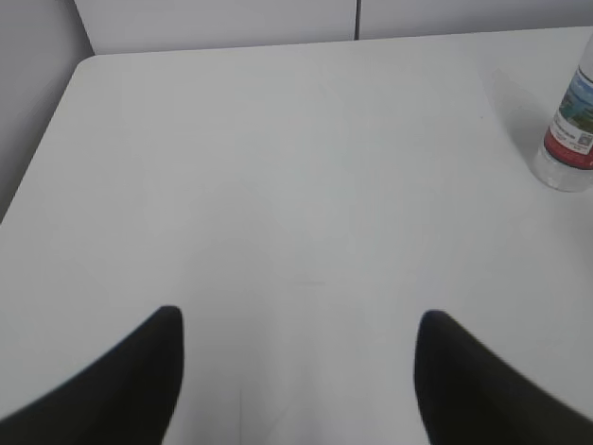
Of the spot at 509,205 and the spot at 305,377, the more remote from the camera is the spot at 509,205.
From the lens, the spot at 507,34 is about 26 inches away.
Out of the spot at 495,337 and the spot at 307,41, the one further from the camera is the spot at 307,41.
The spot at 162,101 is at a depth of 23 inches.
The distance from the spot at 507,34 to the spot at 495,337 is 20 inches.
